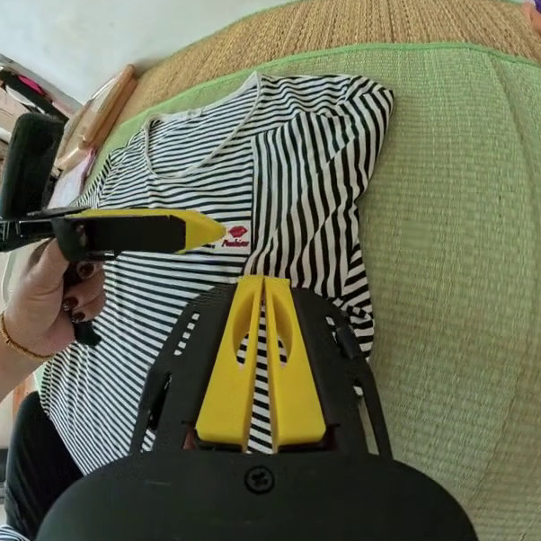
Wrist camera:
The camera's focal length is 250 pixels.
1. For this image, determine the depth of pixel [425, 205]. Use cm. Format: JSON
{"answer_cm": 19.8}
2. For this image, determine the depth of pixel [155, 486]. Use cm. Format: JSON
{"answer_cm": 3.8}
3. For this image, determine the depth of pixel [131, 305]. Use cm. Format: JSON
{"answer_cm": 34.6}
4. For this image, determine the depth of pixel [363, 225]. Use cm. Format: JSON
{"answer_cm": 22.2}
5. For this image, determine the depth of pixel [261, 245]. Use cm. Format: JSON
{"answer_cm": 26.1}
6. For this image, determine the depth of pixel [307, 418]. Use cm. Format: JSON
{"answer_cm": 6.2}
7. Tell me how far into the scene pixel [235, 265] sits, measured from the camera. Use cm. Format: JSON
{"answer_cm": 27.2}
